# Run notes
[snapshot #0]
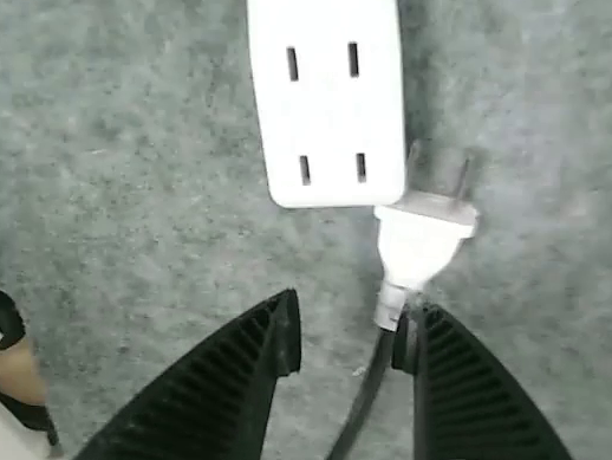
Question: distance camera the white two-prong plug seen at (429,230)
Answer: 12.4 cm.

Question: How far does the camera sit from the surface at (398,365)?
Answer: 11.9 cm.

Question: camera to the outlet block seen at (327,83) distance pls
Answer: 10.5 cm.

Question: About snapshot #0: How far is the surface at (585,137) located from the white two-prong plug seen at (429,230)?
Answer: 4.2 cm.

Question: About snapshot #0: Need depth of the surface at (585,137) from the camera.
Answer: 12.1 cm.

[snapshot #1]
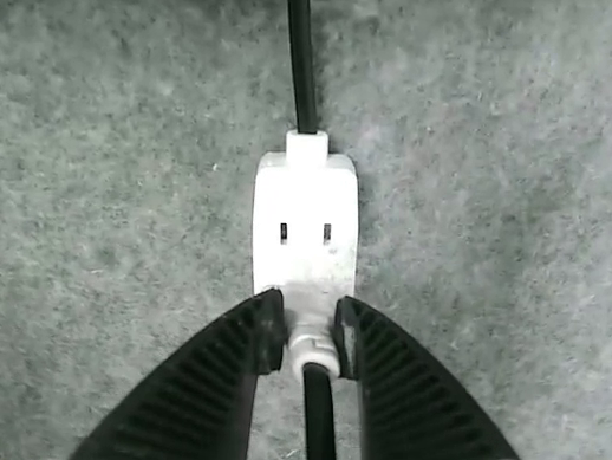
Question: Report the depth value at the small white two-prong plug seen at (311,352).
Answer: 12.2 cm.

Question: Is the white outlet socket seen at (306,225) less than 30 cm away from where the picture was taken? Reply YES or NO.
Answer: YES.

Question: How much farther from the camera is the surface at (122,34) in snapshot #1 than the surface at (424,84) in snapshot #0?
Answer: 2.4 cm.

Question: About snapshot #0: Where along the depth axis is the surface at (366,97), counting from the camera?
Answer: 10.5 cm.

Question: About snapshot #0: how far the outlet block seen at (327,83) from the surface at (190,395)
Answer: 6.3 cm.

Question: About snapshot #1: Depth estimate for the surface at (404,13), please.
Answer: 14.3 cm.

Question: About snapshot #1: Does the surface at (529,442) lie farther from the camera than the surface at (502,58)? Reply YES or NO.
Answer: YES.

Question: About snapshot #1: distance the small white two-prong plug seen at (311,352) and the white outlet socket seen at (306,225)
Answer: 3.6 cm.

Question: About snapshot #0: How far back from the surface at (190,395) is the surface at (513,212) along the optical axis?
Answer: 3.9 cm.

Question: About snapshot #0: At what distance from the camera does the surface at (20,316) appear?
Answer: 18.0 cm.

